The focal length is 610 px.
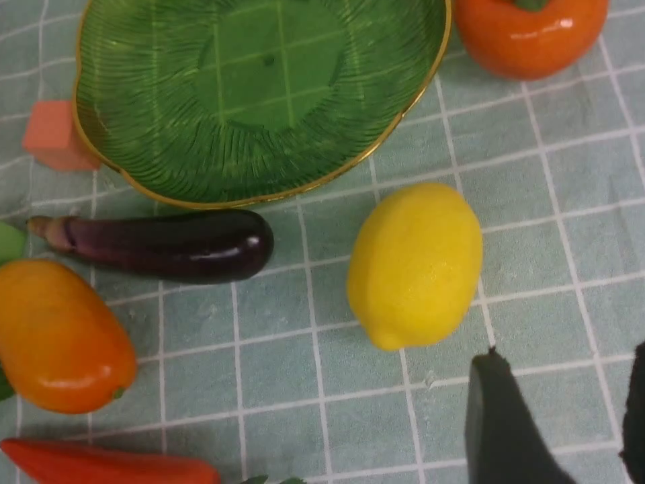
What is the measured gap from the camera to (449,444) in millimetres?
307

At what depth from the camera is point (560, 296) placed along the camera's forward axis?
1.038 feet

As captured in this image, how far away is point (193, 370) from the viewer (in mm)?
359

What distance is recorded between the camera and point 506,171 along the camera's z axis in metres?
0.346

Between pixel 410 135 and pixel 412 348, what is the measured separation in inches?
5.10

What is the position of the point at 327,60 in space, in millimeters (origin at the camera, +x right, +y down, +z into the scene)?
(3, -119, 404)

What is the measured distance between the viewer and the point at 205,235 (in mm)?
341

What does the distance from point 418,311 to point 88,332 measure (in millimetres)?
179

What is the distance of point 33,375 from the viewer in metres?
0.324

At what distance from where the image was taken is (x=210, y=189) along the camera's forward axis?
0.386 meters

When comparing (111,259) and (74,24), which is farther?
(74,24)

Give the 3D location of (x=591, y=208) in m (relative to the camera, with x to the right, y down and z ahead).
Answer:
(0.144, -0.018, 0.327)

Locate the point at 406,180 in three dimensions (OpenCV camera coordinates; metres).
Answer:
(0.050, -0.036, 0.361)

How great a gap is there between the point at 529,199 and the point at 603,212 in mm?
38

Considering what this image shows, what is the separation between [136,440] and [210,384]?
0.054 meters

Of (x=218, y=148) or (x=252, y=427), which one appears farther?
(x=218, y=148)

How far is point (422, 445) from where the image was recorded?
0.311 meters

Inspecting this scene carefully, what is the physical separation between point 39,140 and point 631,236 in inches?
14.21

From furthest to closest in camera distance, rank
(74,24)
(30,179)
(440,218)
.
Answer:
(74,24)
(30,179)
(440,218)

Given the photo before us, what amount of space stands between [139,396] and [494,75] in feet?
0.941

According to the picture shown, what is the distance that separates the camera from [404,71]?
1.235 feet

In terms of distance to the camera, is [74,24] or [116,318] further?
[74,24]

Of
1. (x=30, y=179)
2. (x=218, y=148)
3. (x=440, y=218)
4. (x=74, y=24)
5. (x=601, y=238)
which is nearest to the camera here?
(x=440, y=218)
